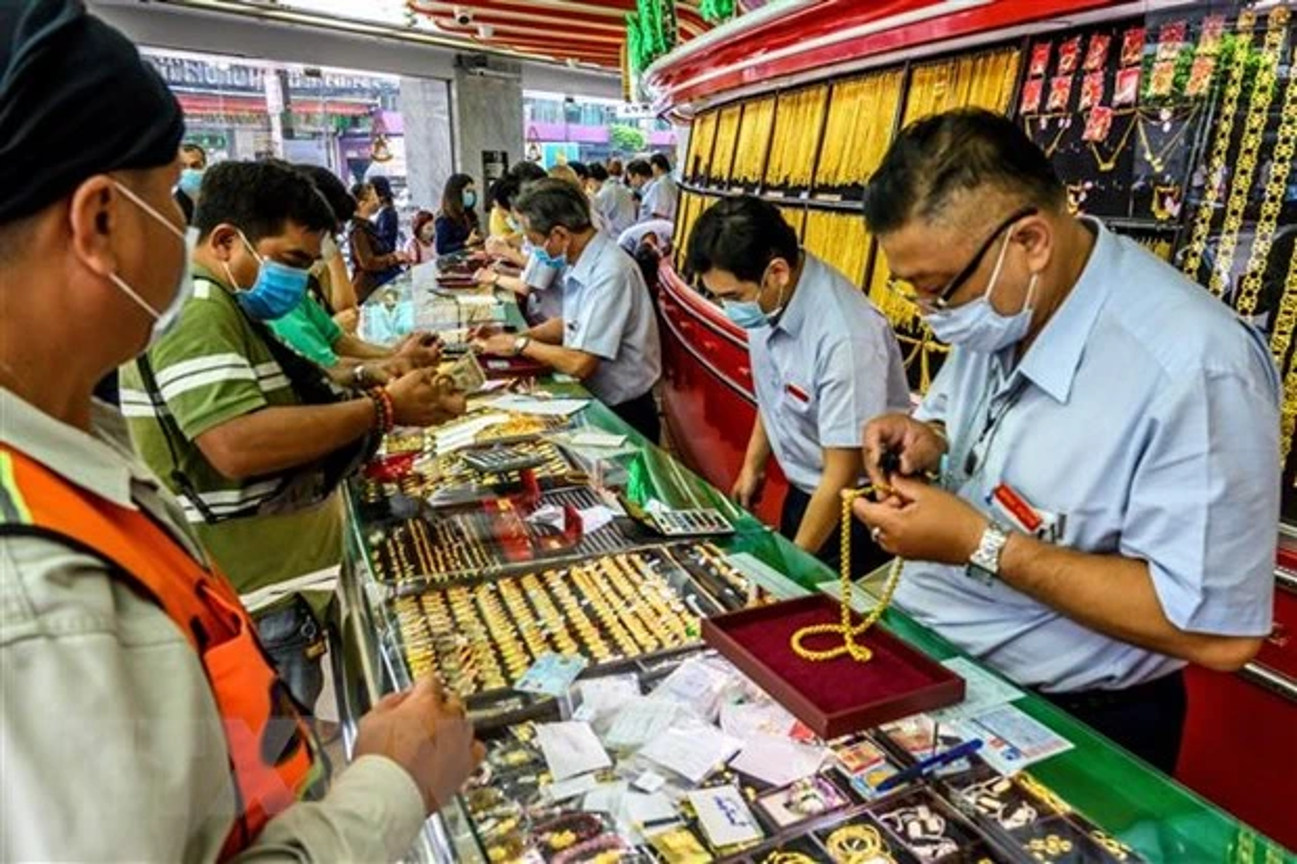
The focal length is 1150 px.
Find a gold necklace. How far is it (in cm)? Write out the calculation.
Pixel: (1218, 149)
Endpoints: (1189, 277), (1249, 11)
Span in pixels = √((1249 - 1189)² + (277 - 11)²) = 273 px
Real span ≈ 49.9 cm
Distance = focal length · real span / span in pixels = 1150 · 49.9 / 273 = 210.2 cm
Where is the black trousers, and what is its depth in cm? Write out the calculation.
Pixel: (1136, 716)
Endpoints: (1040, 693), (1182, 729)
Span in pixels = √((1182 - 1040)² + (729 - 693)²) = 146 px
Real span ≈ 19.0 cm
Distance = focal length · real span / span in pixels = 1150 · 19.0 / 146 = 149.7 cm
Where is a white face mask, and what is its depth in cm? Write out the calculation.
Pixel: (185, 275)
Endpoints: (147, 201), (164, 335)
Span in pixels = √((164 - 147)² + (335 - 201)²) = 135 px
Real span ≈ 11.9 cm
Distance = focal length · real span / span in pixels = 1150 · 11.9 / 135 = 101.4 cm
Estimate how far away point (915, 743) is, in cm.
133.4
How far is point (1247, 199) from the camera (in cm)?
205.2
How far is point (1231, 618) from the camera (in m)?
1.32
